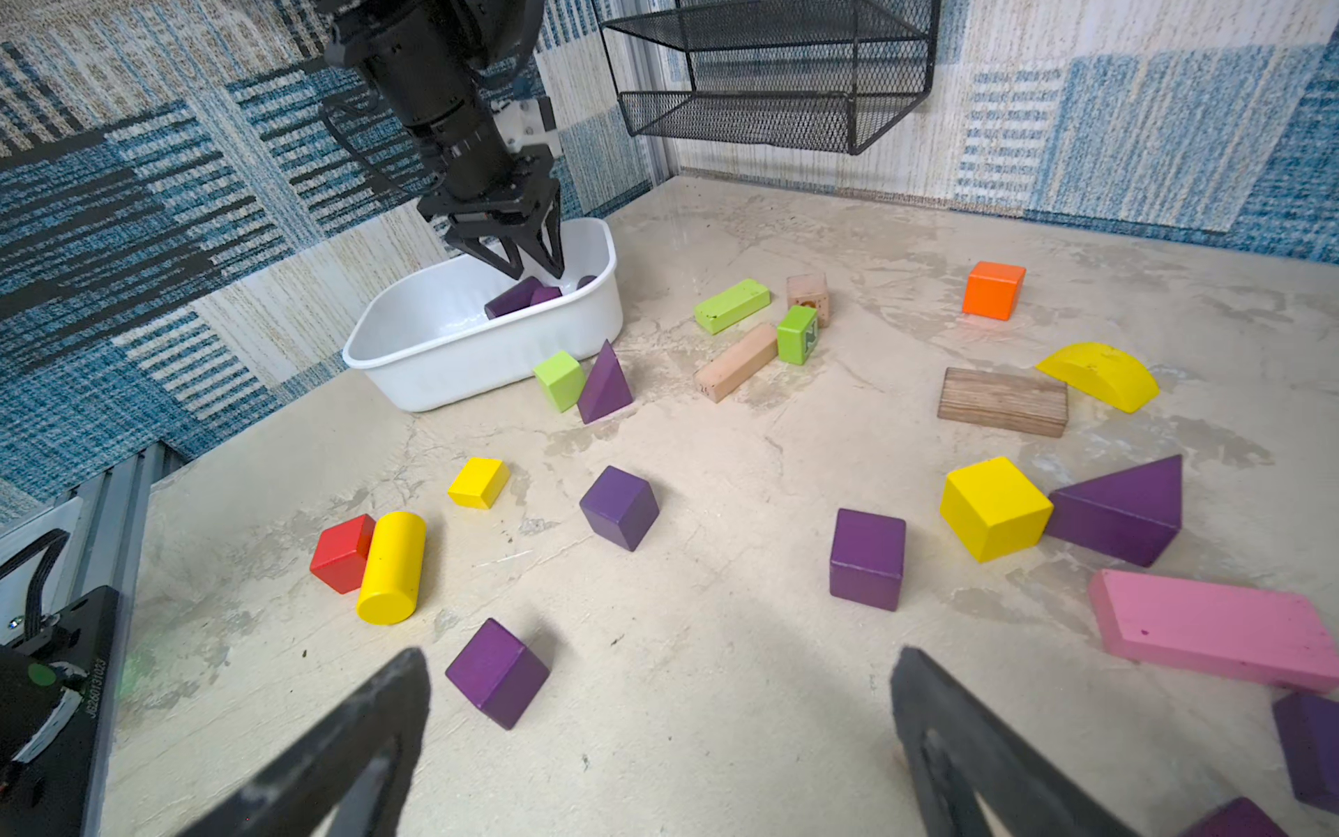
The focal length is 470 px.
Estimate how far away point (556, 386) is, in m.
0.365
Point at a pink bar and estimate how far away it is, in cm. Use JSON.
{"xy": [1215, 629], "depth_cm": 17.4}
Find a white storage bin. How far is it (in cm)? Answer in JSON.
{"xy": [425, 358], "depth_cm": 37.9}
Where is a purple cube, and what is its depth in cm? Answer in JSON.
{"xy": [499, 675], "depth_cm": 21.2}
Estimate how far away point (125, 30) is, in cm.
40.0
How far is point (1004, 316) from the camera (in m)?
0.328
